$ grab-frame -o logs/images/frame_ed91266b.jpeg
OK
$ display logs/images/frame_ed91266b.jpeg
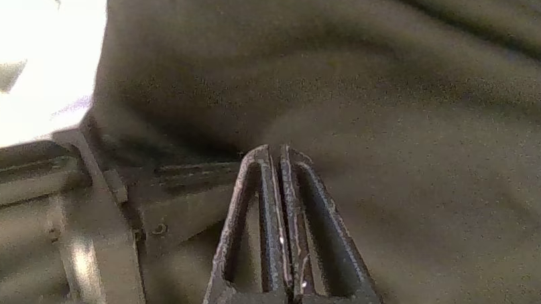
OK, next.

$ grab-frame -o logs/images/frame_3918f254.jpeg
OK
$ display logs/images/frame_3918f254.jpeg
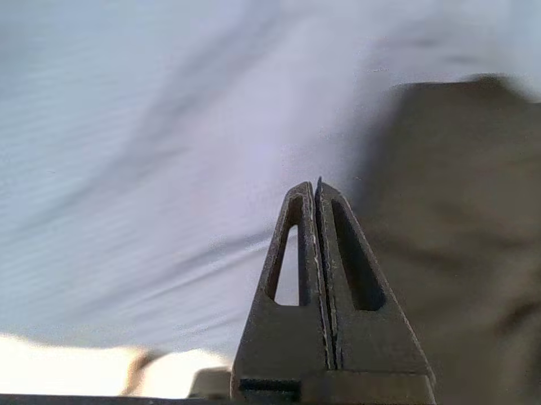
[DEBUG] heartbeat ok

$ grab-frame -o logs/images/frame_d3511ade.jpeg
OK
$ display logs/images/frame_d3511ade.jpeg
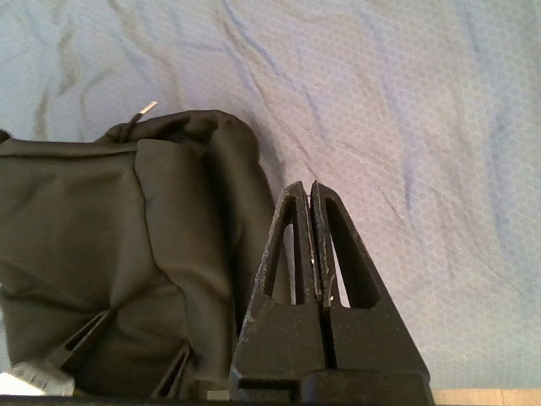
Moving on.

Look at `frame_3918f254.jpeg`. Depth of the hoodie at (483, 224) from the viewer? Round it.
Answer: ~14in
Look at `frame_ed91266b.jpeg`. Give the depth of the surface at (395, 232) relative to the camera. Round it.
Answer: ~9in
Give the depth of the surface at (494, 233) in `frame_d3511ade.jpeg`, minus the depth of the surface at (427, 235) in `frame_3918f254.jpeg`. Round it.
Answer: -2in
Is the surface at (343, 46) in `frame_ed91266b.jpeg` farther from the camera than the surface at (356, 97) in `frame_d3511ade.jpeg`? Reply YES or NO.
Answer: NO
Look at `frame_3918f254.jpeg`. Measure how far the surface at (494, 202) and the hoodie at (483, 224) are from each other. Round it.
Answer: ~1in
